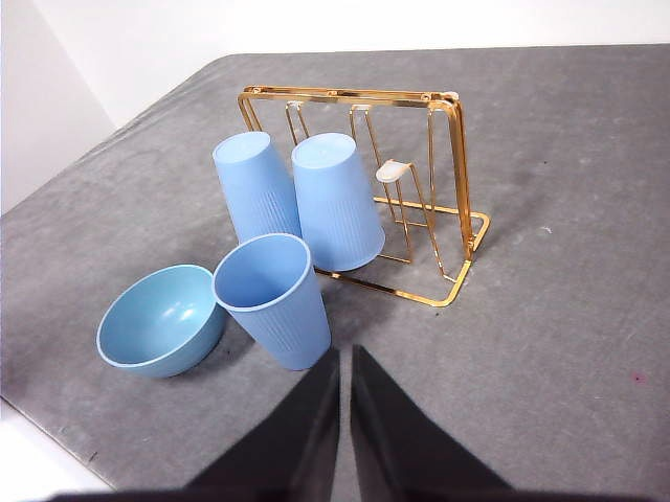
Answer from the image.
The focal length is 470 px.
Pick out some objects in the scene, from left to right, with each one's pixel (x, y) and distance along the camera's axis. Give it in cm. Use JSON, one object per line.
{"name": "blue bowl", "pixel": [168, 321], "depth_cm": 49.8}
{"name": "blue plastic cup", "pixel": [258, 187], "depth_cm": 43.9}
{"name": "blue plastic cup", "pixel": [268, 283], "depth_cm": 42.2}
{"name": "blue plastic cup", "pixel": [341, 228], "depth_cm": 41.7}
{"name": "gold wire rack", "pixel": [407, 206], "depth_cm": 54.8}

